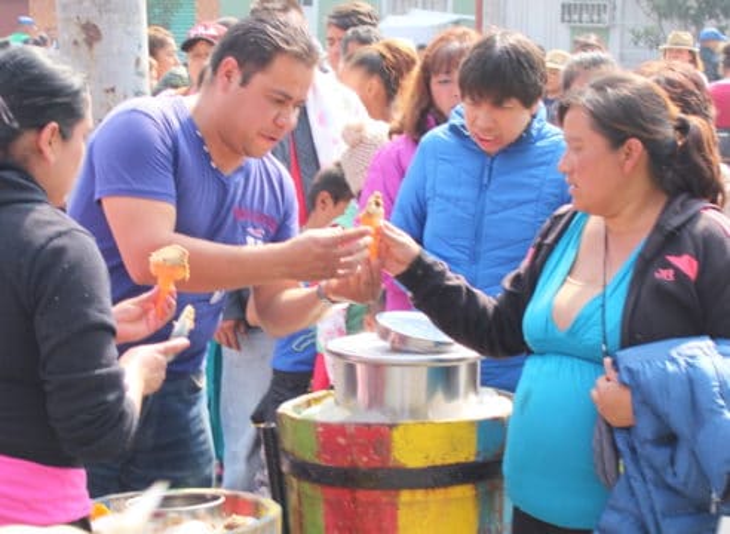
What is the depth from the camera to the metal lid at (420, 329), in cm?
384.8
